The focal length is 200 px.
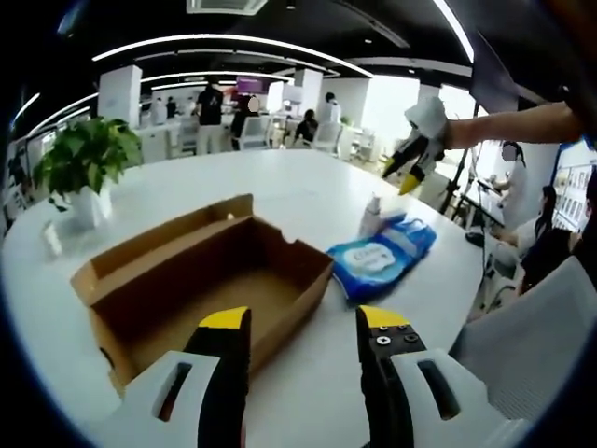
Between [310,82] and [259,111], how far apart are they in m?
4.27

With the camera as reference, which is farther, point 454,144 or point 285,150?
point 285,150

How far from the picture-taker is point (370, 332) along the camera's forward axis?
7.6 centimetres

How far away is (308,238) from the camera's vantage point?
0.43m

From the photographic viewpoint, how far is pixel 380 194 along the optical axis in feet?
2.40

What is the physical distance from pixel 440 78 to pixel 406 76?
3.394 feet

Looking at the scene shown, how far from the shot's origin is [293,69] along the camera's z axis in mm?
5488

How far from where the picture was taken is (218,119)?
2309 millimetres

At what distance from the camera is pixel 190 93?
437.3cm

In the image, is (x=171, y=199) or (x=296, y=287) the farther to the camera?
(x=171, y=199)

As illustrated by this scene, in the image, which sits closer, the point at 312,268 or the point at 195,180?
the point at 312,268

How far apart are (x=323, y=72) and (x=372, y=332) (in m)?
7.60

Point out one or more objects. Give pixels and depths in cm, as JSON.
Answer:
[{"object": "open brown cardboard shoe box", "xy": [201, 285], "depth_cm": 26.1}]

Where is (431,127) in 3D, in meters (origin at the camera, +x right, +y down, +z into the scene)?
(0.217, -0.164, 0.260)

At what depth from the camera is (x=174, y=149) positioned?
2.55 m

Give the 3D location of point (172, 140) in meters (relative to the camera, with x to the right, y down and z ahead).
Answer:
(-2.162, -1.336, 2.473)

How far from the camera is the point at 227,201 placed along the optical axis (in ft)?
1.16

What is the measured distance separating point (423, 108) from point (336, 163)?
2.554ft
